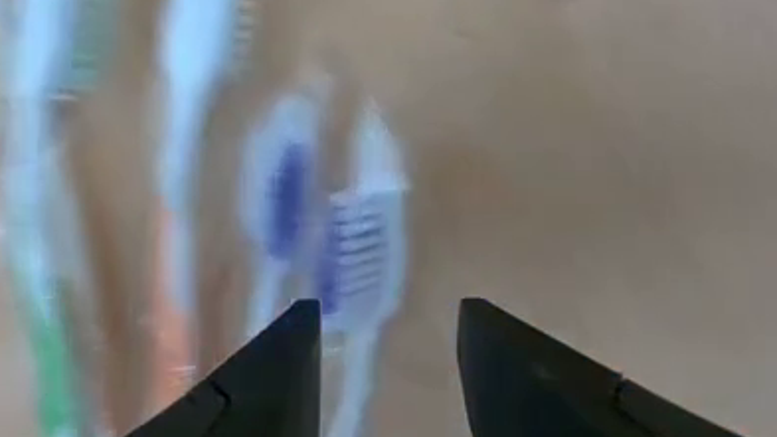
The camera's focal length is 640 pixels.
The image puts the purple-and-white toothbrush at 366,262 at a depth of 13 cm.
